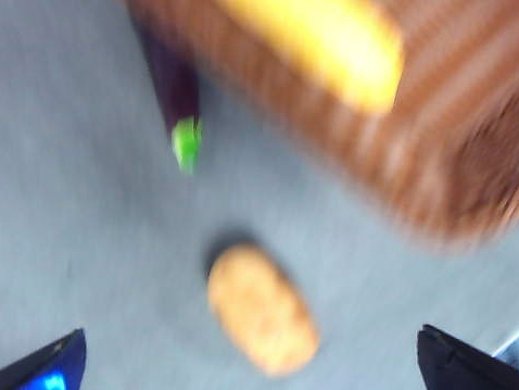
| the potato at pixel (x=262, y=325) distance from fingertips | 7.5 in. |
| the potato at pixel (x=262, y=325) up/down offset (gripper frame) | Down: 3.6 in. |
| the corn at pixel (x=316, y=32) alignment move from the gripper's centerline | Right: 1.1 in, then up: 3.3 in. |
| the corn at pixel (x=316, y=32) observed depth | 8.8 in. |
